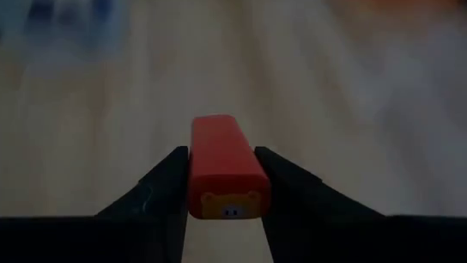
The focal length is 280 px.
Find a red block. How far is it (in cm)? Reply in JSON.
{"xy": [229, 182], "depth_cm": 8.0}
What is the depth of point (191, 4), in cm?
38.1
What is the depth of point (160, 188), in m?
0.069
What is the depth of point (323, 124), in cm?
29.4
